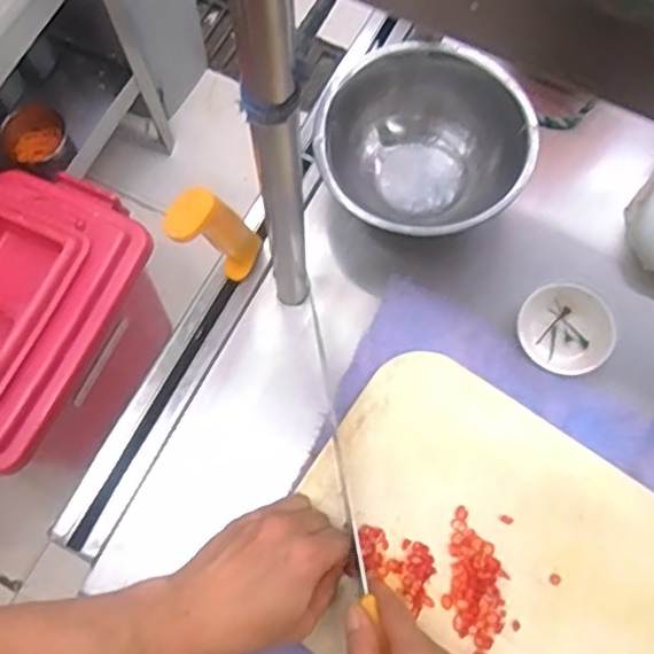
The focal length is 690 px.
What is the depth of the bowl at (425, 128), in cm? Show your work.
Edges: (312, 143), (539, 143)
Physical span ≈ 18.7 cm
Span in the image = 539 - 312 = 227 px
Depth = focal length × physical span / span in the image = 690 × 18.7 / 227 = 56.8 cm
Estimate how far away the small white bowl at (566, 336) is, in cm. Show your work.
Edges: (515, 329), (616, 330)
Physical span ≈ 7.9 cm
Span in the image = √((616 - 515)² + (330 - 329)²) = 101 px
Depth = focal length × physical span / span in the image = 690 × 7.9 / 101 = 54.0 cm
